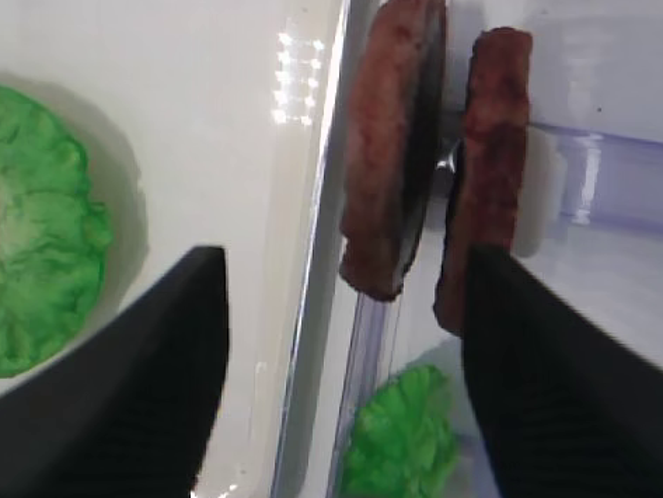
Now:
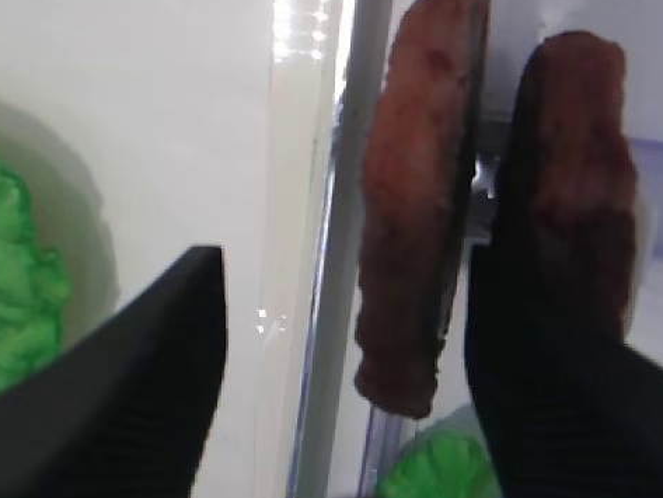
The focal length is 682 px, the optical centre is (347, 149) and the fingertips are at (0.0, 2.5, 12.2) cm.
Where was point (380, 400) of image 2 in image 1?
[358, 283]
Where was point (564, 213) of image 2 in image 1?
[480, 126]
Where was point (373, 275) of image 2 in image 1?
[353, 174]
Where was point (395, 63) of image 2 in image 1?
[372, 35]
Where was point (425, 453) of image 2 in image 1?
[395, 386]
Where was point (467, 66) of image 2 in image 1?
[421, 37]
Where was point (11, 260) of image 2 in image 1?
[67, 211]
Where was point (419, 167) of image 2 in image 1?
[386, 98]
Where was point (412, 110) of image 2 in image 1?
[382, 63]
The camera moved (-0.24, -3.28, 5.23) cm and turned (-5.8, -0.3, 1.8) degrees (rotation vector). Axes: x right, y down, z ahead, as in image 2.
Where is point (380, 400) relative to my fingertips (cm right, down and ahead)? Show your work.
In image 1: (358, 283)
Lens distortion: small
Corrected for the turn = (358, 283) rotated by (5.8, 0.3, -1.8) degrees = (364, 212)
Shift in y = 212 - 400 = -188 px
Pixels from centre = 212 - 149 = 63 px
Depth = (focal length · move down - pixels from centre · move ahead) / shift = (682 · (-3.28) - 63 · 5.23) / (-188) = (-2236.96 - 329.49) / (-188) = -2566.45 / (-188) = 13.7 cm
Right of the camera = (x - centre x) · depth / focal length = (380 - 347) · 13.7 / 682 = 0.7 cm
Down from the camera = (y - centre y) · depth / focal length = (400 - 149) · 13.7 / 682 = 5.0 cm
Offset = (right, down, depth) - fingertips = (0.7, 5.0, 13.7) - (0.0, 2.5, 12.2) = (0.7, 2.5, 1.5) cm
Between the fingers? no
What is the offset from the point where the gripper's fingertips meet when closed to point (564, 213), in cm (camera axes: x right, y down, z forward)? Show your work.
In image 1: (480, 126)
Lens distortion: small
Corrected for the turn = (480, 126) rotated by (5.8, 0.3, -1.8) degrees = (483, 52)
Shift in y = 52 - 213 = -161 px
Pixels from centre = 52 - 149 = -97 px
Depth = (focal length · move down - pixels from centre · move ahead) / shift = (682 · (-3.28) - (-97) · 5.23) / (-161) = (-2236.96 - (-507.31)) / (-161) = -1729.65 / (-161) = 10.7 cm
Right of the camera = (x - centre x) · depth / focal length = (564 - 347) · 10.7 / 682 = 3.4 cm
Down from the camera = (y - centre y) · depth / focal length = (213 - 149) · 10.7 / 682 = 1.0 cm
Offset = (right, down, depth) - fingertips = (3.4, 1.0, 10.7) - (0.0, 2.5, 12.2) = (3.4, -1.5, -1.5) cm
Between the fingers? no
